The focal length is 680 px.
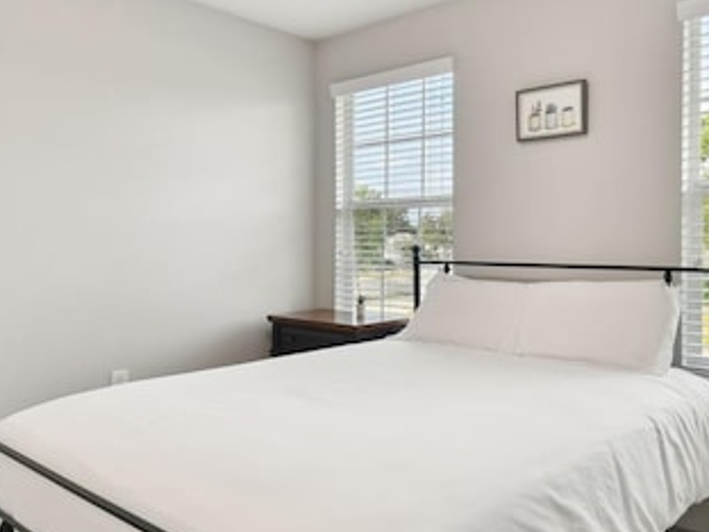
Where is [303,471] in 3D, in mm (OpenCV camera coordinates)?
(-103, 430, 1427)

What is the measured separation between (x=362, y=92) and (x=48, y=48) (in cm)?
169

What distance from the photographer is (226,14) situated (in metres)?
3.82

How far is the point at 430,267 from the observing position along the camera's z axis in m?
3.69

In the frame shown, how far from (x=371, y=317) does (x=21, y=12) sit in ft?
7.37

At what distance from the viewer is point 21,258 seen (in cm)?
307

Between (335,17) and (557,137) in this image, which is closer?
(557,137)

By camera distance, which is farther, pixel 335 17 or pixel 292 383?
pixel 335 17

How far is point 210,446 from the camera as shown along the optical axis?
160 cm

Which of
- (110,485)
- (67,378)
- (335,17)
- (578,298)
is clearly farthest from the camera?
(335,17)

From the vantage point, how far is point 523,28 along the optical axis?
323 centimetres

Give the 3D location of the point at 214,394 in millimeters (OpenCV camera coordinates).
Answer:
(-418, 390, 2094)

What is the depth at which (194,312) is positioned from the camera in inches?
146

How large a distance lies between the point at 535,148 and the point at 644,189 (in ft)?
1.90

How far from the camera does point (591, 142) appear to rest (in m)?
2.99

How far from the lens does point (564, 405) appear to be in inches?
75.9

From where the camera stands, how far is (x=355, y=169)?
4161 mm

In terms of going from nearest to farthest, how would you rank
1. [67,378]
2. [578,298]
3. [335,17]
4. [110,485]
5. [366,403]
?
[110,485], [366,403], [578,298], [67,378], [335,17]

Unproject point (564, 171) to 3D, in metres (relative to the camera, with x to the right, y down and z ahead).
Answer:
(0.99, -0.44, 3.09)

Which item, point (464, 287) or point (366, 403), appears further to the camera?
point (464, 287)

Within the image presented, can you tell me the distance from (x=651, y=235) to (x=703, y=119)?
1.69ft

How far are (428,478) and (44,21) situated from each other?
9.08 feet

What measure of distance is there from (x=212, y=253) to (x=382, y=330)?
104 cm
